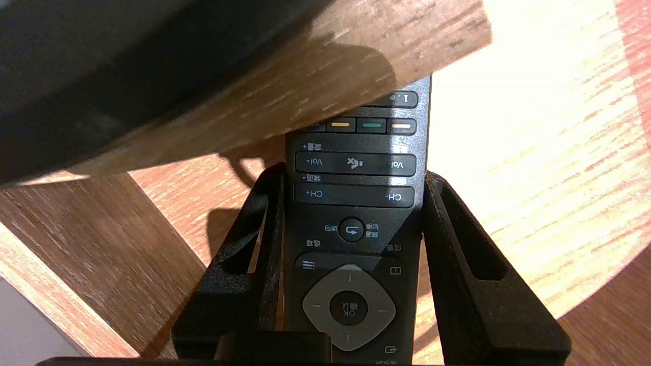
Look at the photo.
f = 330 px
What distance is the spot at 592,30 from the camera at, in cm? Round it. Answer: I'd say 14 cm.
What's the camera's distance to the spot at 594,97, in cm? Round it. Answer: Looks like 15 cm.
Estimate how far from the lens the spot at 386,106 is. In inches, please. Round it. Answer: The depth is 4 in.
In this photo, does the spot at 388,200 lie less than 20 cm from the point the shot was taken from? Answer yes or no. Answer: yes
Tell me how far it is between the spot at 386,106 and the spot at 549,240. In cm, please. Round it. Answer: Around 14 cm, point to point.
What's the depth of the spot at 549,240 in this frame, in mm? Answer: Maybe 176 mm.
